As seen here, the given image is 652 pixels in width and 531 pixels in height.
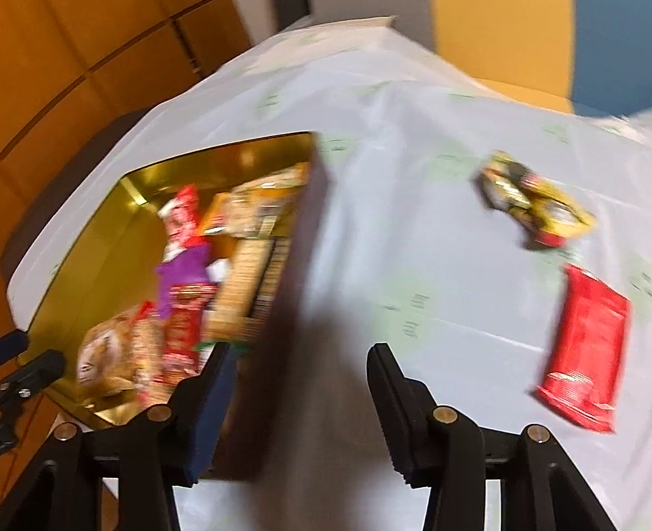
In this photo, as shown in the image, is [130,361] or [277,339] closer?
[277,339]

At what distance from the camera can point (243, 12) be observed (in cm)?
111.4

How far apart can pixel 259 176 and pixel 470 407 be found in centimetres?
28.3

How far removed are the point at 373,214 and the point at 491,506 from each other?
23.5 centimetres

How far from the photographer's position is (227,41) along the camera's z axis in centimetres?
110.9

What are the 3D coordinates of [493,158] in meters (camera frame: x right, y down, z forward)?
(0.149, -0.093, 0.254)

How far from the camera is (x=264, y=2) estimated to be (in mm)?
1047

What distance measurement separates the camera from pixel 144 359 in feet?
0.689

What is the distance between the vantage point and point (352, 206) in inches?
11.19

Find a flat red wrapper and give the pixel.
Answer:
(585, 350)

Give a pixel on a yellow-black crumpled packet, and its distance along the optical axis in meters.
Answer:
(532, 199), 0.224 meters

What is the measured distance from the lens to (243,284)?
8.99 inches

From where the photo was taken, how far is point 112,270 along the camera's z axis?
32.7cm

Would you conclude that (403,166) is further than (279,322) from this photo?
Yes

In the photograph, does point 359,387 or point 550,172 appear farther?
point 550,172

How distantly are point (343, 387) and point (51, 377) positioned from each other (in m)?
0.182

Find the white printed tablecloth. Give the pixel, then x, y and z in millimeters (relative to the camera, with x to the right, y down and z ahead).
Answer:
[411, 210], at (72, -46, 269)

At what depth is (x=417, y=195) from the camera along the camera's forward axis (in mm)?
277

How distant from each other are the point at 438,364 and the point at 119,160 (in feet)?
2.012

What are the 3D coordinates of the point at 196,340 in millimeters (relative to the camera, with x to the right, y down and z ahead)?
(-86, 51, 207)
